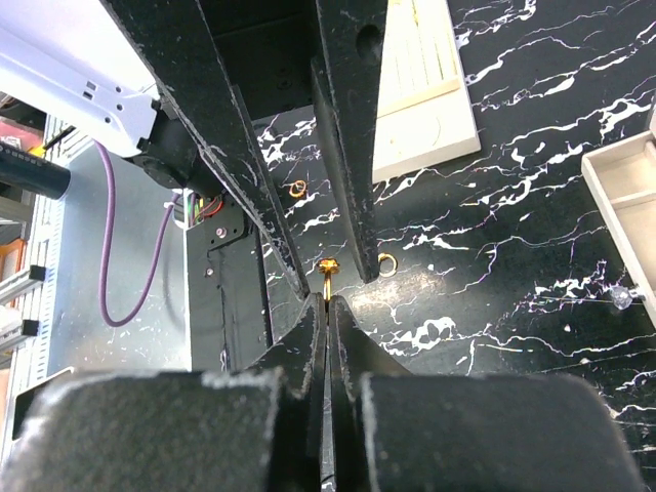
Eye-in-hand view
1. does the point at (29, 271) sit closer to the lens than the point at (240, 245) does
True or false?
False
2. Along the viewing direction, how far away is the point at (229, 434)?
About 3.1 centimeters
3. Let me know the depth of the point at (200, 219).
About 57.3 centimeters
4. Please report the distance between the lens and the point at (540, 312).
About 33.4 centimeters
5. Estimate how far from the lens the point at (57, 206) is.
About 81.2 centimeters
